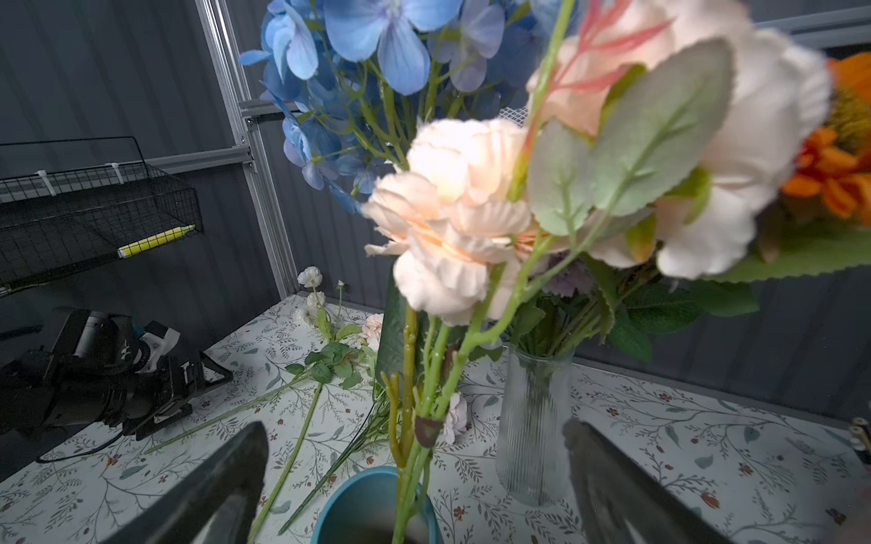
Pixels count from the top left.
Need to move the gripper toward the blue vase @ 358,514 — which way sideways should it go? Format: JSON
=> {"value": "left"}
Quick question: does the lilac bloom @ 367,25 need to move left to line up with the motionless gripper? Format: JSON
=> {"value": false}
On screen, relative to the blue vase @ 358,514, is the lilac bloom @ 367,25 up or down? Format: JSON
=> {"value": "up"}
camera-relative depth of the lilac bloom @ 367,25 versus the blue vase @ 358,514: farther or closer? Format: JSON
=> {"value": "closer"}
